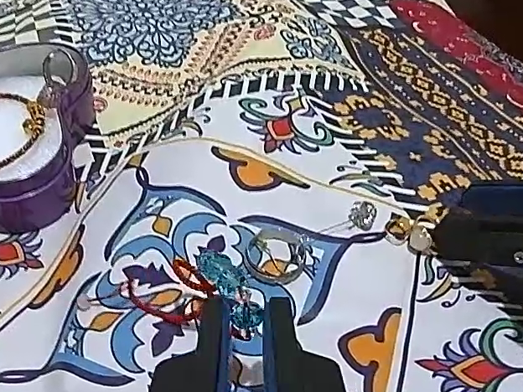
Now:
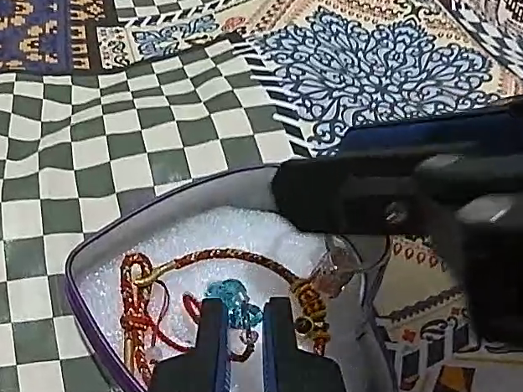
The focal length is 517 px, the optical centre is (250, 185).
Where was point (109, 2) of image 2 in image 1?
out of view
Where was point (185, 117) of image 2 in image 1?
[0, 40]
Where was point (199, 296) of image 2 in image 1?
out of view
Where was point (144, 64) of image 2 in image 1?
out of view
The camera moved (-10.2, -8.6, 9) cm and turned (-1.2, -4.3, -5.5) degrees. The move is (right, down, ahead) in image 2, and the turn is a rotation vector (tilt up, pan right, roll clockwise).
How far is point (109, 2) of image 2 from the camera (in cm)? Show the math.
Match in image 1: out of view, so can't triangulate
Estimated depth ≈ 32.2 cm
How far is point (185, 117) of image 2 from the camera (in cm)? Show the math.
Match in image 1: (0, 40)
Lens distortion: too large to triangulate
Estimated depth ≈ 21.6 cm
